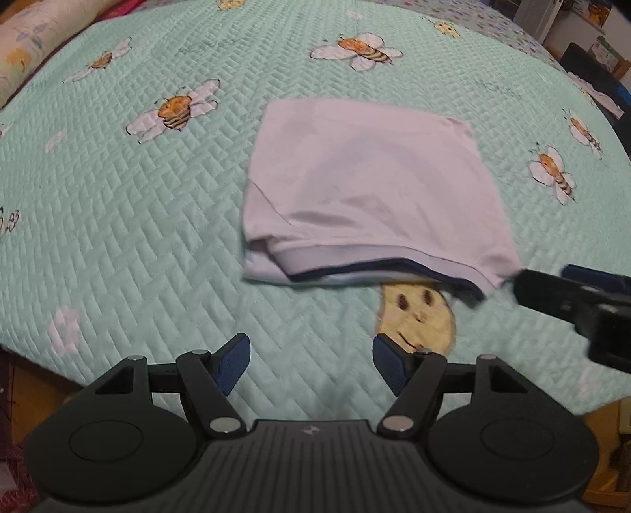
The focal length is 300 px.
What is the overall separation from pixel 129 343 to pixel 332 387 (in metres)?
0.175

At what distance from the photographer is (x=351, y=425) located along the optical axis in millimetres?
62

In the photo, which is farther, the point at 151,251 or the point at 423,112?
the point at 423,112

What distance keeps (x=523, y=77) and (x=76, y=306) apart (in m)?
0.961

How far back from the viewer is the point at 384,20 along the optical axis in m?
0.503

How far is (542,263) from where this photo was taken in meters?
0.266

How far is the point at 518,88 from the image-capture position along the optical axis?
0.437 meters

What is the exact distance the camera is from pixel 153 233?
25.3 centimetres

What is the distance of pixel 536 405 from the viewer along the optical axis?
5.5 cm

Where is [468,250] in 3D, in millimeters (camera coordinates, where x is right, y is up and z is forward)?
(155, 17, 260)

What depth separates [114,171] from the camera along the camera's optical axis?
281mm

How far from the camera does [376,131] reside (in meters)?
0.312

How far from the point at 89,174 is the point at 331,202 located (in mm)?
305

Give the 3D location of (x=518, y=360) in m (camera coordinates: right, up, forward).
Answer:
(0.200, -0.090, 0.222)

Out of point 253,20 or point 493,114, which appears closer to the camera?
point 493,114

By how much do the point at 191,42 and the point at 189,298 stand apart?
0.529m

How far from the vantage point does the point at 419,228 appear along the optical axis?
0.264m

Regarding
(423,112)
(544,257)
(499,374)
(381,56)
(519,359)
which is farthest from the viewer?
(381,56)

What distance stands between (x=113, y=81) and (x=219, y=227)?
429mm

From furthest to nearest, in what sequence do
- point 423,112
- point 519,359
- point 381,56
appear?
point 381,56 → point 423,112 → point 519,359

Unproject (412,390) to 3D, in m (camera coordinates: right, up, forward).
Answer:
(0.029, -0.035, 0.075)

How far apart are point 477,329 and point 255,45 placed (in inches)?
21.47

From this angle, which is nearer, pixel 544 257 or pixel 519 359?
pixel 519 359
